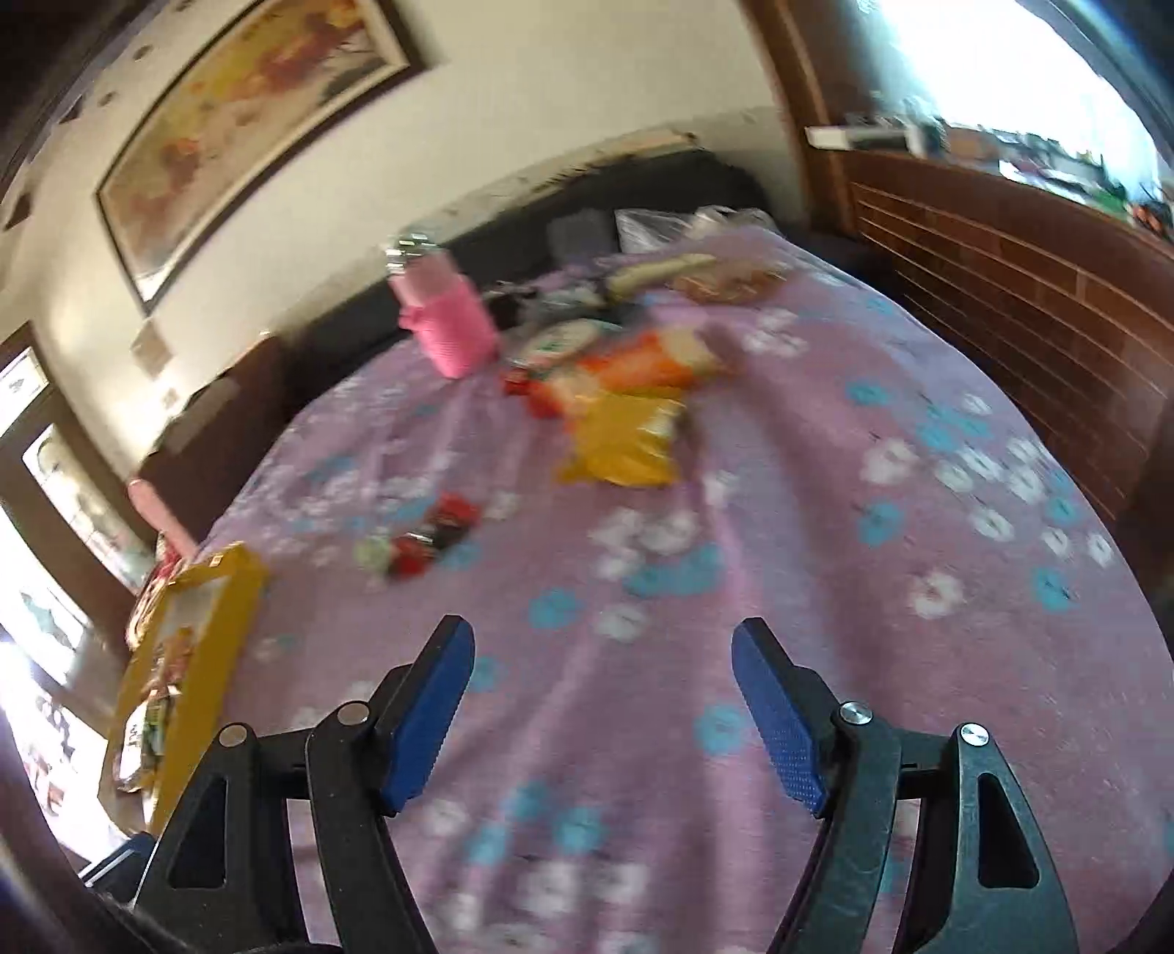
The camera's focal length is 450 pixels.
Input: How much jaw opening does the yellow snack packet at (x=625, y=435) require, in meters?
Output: around 0.059 meters
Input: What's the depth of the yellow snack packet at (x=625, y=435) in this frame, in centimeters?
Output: around 25.0 centimeters
